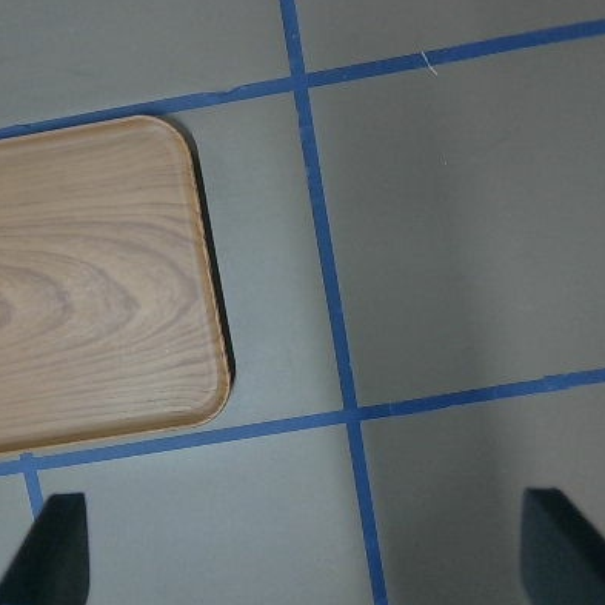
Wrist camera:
- What forward distance along the approach axis separates the fingertips from the tray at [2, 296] in cm?
- ~35.0 cm
- In this picture, the tray is left of the gripper or right?
- left
